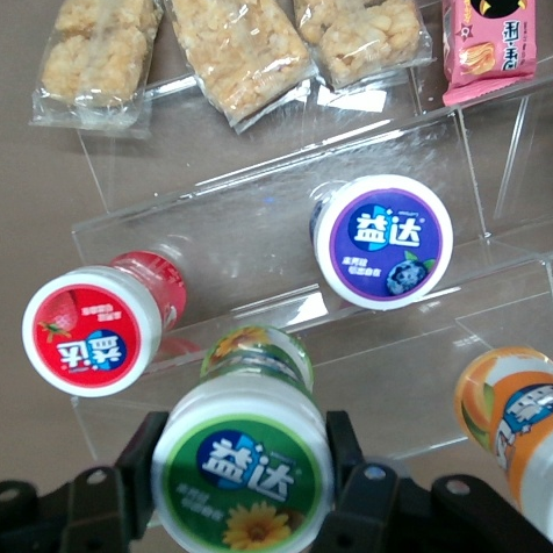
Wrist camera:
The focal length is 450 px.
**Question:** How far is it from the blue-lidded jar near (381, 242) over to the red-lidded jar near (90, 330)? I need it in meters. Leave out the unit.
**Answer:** 0.124

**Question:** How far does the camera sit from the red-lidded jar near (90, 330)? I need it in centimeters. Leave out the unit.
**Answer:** 18.4

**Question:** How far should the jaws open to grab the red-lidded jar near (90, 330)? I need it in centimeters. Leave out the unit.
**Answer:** 5.2

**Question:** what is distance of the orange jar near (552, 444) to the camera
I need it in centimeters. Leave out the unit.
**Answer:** 13.7

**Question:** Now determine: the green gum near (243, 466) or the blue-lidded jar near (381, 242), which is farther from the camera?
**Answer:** blue-lidded jar

